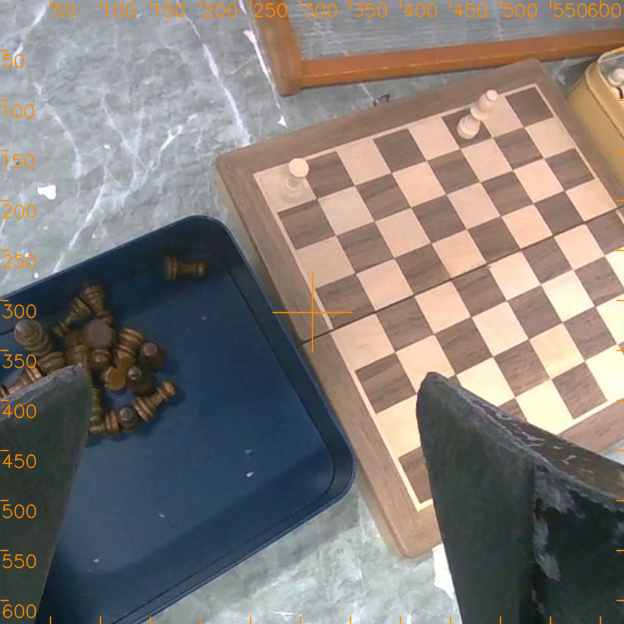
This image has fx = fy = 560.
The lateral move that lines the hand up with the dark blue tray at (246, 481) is 1.2cm left.
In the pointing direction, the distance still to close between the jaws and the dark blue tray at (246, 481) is 5.9cm.
